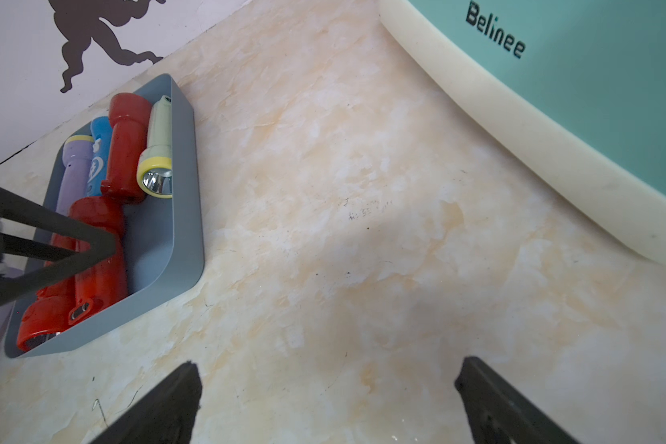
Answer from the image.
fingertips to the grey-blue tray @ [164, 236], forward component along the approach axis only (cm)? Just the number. 18.4
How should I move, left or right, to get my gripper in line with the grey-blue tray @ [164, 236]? left
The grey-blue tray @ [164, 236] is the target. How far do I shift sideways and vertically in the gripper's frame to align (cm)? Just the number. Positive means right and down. (-17.7, 4.7)
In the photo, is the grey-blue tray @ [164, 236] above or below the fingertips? above
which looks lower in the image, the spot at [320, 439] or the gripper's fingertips the spot at [320, 439]
